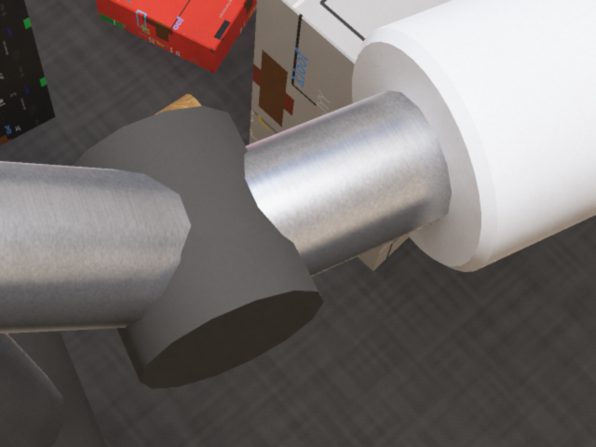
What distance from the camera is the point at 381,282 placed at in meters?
0.615

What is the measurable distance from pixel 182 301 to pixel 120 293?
0.051 feet

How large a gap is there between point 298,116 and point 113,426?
17.7cm

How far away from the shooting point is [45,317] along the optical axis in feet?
0.880

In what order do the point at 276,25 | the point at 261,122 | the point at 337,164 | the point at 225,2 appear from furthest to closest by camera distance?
the point at 225,2, the point at 261,122, the point at 276,25, the point at 337,164

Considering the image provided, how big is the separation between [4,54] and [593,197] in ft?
1.097

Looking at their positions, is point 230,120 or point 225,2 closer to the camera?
point 230,120

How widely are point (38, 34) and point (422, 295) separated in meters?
0.260

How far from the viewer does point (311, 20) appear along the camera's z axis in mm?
481

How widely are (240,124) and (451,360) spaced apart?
0.173 metres

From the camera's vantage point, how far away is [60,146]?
635 millimetres

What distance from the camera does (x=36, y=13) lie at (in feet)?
2.187

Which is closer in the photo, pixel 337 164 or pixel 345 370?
pixel 337 164

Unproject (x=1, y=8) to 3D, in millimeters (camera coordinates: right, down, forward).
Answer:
(-135, -97, 533)

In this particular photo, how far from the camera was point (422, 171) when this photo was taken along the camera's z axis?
0.315 metres

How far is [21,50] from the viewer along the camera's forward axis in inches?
22.43

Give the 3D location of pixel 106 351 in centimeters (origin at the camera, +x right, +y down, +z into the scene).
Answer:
(-9.6, 6.5, 59.2)

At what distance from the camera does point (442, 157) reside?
31.7 cm

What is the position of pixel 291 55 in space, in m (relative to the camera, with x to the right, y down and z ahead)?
(-0.003, -0.073, 0.513)

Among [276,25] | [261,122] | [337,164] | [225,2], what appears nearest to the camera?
[337,164]

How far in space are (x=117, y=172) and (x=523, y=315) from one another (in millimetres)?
369

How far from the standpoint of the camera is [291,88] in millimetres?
537
